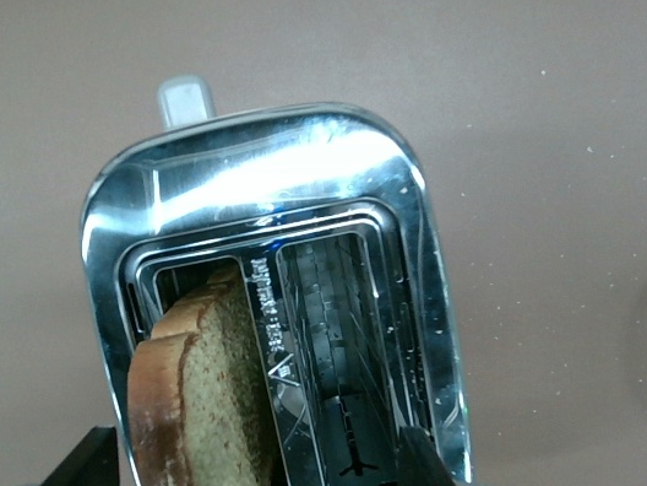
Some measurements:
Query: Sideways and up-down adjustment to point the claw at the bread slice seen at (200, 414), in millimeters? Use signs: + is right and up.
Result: (-22, 4)
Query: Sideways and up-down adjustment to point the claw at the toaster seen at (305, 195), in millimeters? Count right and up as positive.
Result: (17, 84)
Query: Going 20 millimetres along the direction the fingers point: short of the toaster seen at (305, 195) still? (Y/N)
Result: Y.
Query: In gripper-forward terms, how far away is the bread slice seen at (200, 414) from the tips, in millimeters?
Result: 10
